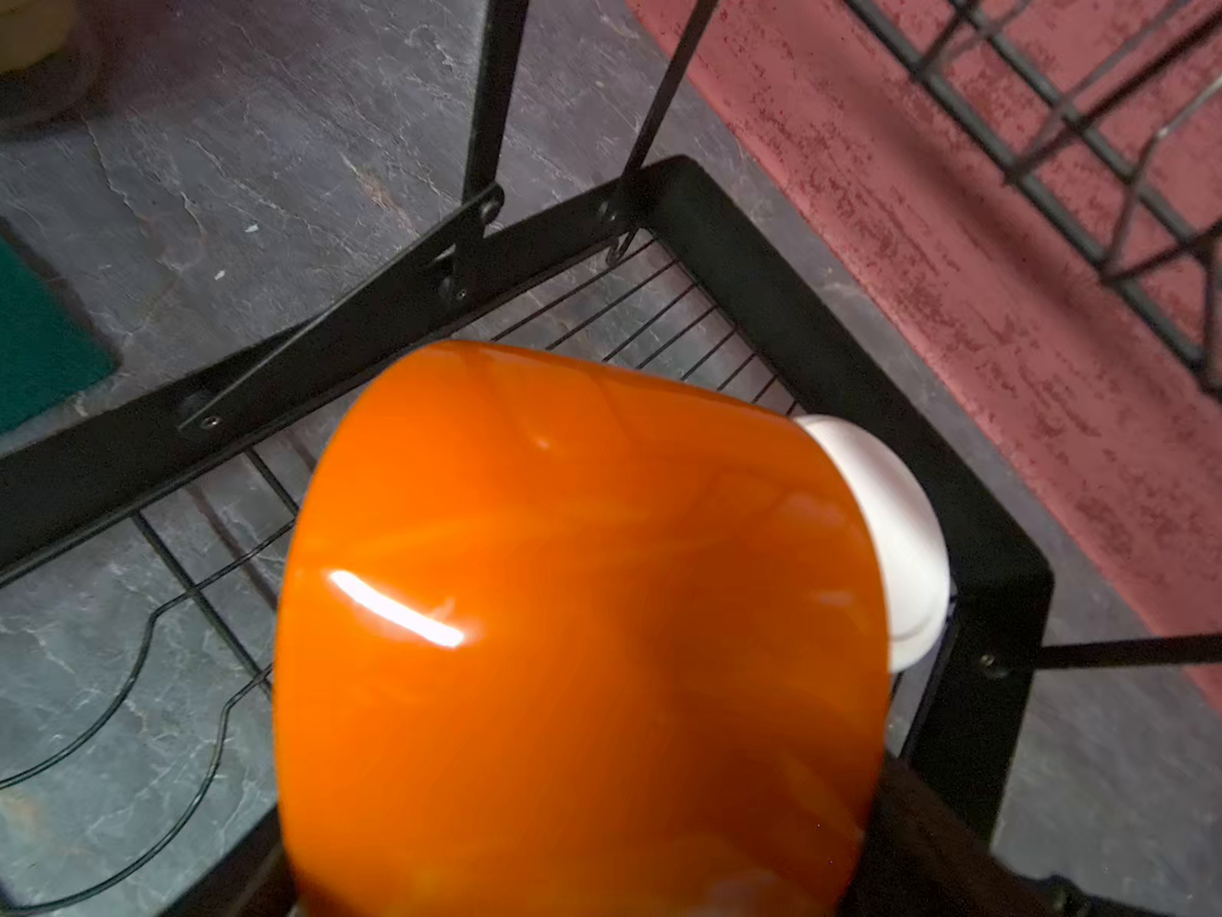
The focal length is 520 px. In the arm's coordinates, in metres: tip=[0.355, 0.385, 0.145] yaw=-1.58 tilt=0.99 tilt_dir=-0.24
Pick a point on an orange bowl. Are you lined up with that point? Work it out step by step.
Orange bowl: pixel (674, 644)
Where the gripper would land if it went straight down: (586, 740)
Error right in the picture ≈ -0.004 m
Error up in the picture ≈ 0.010 m
Picture right, in the arm's axes = (cos(yaw), sin(yaw)) = (cos(-1.58), sin(-1.58)) = (-0.009, -1.000)
Picture up, in the arm's axes = (-sin(yaw), cos(yaw)) = (1.000, -0.009)
Move = error right × picture right + error up × picture up = -0.004 × (-0.009, -1.000) + 0.010 × (1.000, -0.009) = (0.010, 0.004) m
Goal = tip + move = (0.355, 0.385) + (0.010, 0.004) = (0.365, 0.389) m
Distance to move = √(0.010² + 0.004²) = 0.011 m
Lined up (within 0.02 m)? 0.011 < 0.02, so yes
